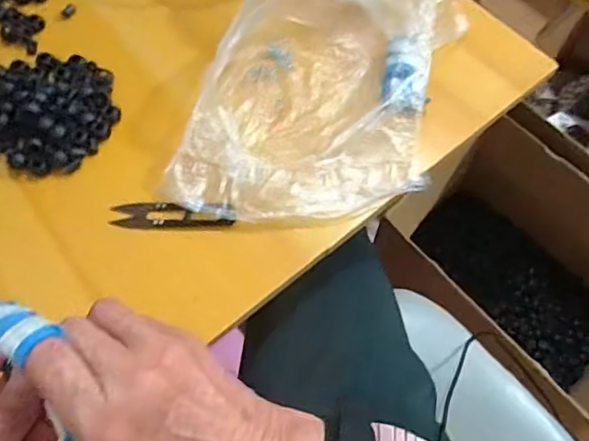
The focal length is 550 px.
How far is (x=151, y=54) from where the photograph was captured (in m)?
0.54

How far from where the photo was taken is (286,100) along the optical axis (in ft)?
1.68

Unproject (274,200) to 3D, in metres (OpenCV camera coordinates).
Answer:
(-0.016, -0.017, 0.456)

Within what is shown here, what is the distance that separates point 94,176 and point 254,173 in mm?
140

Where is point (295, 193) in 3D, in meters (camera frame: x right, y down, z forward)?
(0.001, -0.023, 0.454)

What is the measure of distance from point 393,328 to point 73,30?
1.416 ft

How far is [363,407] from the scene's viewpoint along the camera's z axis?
1.559 ft

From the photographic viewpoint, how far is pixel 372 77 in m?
0.52

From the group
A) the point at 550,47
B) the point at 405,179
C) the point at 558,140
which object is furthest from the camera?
the point at 550,47

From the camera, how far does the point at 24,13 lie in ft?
1.85

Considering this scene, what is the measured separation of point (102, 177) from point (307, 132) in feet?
0.60

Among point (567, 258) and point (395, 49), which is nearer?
point (395, 49)

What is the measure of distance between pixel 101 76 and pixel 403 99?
0.939 ft

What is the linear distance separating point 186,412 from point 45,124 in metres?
0.33

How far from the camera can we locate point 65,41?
1.802 ft

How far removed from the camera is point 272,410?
0.28 m

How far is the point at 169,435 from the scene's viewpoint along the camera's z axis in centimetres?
24.9

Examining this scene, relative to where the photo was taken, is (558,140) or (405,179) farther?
(558,140)

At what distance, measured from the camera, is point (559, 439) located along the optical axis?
1.669ft

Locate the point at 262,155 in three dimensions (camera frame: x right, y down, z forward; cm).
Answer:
(-2.7, -5.8, 47.8)

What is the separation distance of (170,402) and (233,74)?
1.127ft

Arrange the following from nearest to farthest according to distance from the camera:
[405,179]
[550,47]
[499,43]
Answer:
[405,179] < [499,43] < [550,47]
